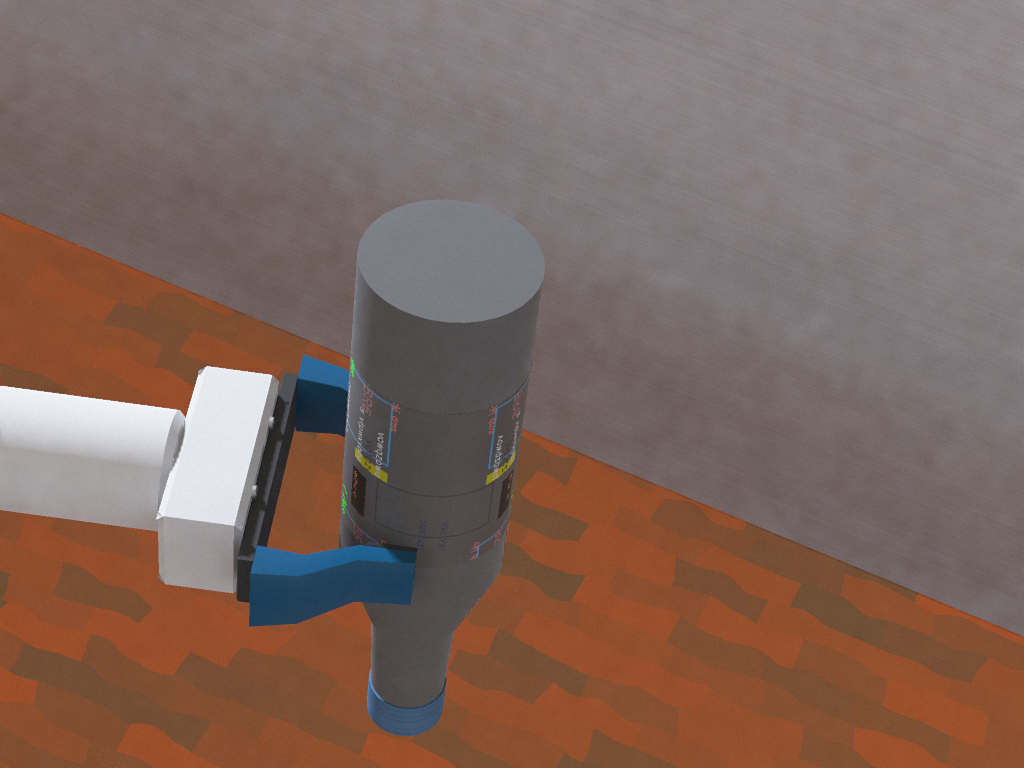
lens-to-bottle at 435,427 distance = 0.69 m
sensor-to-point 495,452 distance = 0.71 m
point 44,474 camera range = 0.74 m
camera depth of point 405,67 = 1.13 m
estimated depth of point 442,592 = 0.75 m
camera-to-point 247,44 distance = 1.17 m
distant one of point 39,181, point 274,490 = Point 39,181
